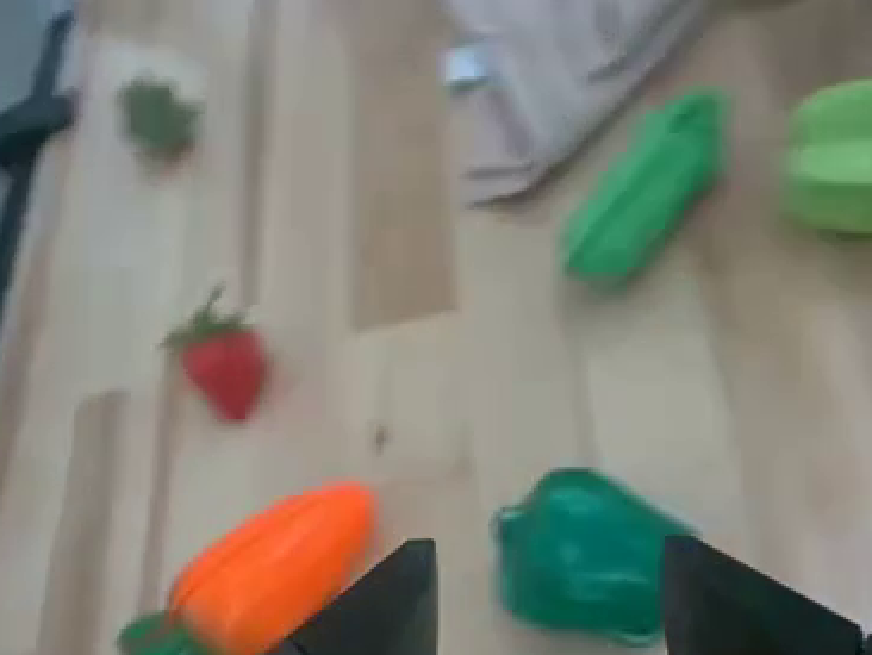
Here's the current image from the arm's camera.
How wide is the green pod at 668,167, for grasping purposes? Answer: 0.031 m.
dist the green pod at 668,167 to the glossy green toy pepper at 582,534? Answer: 0.144 m.
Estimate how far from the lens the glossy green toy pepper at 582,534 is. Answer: 0.206 m.
